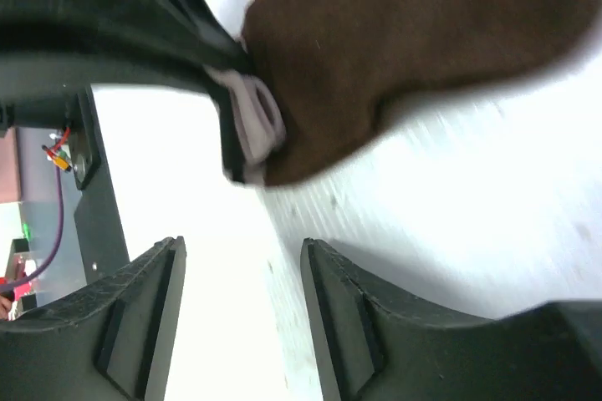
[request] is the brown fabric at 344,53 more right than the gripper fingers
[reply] yes
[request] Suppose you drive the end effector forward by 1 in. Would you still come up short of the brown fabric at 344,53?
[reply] yes
